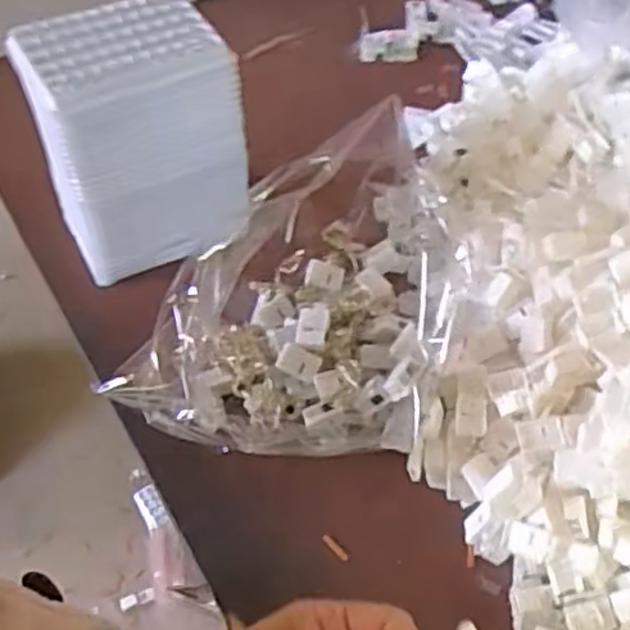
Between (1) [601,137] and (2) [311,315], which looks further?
(1) [601,137]

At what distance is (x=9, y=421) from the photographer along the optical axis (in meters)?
1.400

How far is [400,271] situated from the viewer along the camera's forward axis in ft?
2.065

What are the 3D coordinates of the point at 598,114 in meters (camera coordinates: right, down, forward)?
(0.216, -0.148, 0.612)

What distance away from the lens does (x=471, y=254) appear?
0.568m

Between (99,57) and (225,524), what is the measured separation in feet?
1.041

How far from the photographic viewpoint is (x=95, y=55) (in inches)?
21.77

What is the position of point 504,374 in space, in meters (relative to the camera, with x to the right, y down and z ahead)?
(0.127, 0.041, 0.513)

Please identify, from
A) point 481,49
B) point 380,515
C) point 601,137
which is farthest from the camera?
point 481,49

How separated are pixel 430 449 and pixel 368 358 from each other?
79 mm

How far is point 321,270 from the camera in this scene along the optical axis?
590 mm

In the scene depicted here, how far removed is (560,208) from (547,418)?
0.525 feet

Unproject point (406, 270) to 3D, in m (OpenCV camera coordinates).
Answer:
(0.074, -0.033, 0.630)

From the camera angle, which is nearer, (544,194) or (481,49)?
(544,194)

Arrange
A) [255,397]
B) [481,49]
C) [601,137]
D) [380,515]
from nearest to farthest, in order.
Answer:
[380,515], [255,397], [601,137], [481,49]

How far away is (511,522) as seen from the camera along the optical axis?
443 millimetres

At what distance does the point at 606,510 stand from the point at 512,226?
21.3 centimetres

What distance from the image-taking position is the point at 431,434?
0.501 meters

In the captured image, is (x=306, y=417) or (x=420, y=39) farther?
(x=420, y=39)

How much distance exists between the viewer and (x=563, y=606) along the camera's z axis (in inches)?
16.66

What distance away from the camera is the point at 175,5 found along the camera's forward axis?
1.929 ft

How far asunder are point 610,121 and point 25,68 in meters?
0.418

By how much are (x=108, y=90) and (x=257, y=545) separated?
0.306 metres
